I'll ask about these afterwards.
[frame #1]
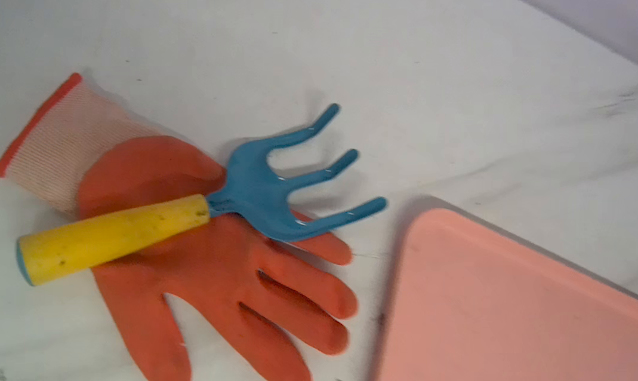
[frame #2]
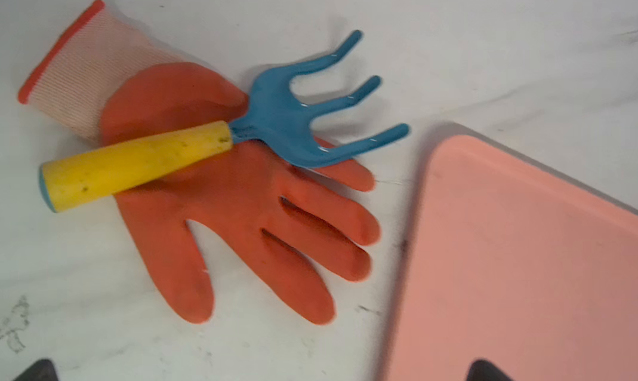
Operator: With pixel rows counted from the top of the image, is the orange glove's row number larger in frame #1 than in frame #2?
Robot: yes
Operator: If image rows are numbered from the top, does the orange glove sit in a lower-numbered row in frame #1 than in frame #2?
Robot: no
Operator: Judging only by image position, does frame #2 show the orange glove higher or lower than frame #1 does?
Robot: higher
